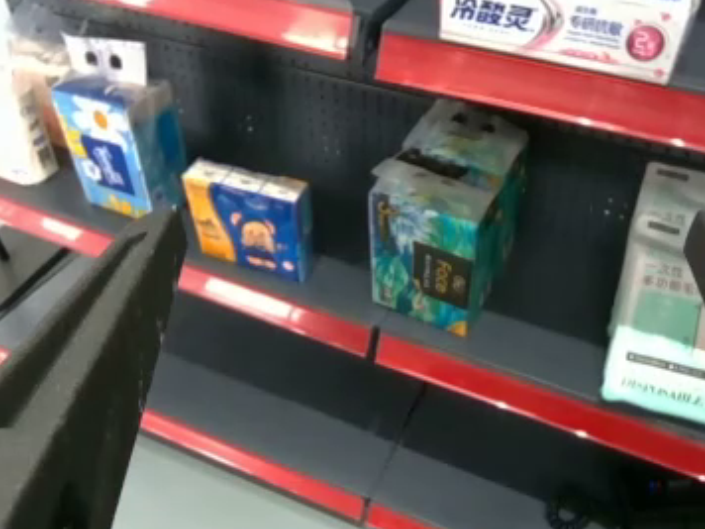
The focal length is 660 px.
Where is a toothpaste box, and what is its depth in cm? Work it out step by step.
Position in the image: (583, 20)
Opposite edges: (440, 3), (683, 36)
Span in pixels = √((683 - 440)² + (36 - 3)²) = 245 px
Real span ≈ 18.4 cm
Distance from the camera = focal length · real span / span in pixels = 660 · 18.4 / 245 = 49.6 cm
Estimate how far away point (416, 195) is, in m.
0.701
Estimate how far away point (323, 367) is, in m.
1.181
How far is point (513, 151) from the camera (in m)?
0.752
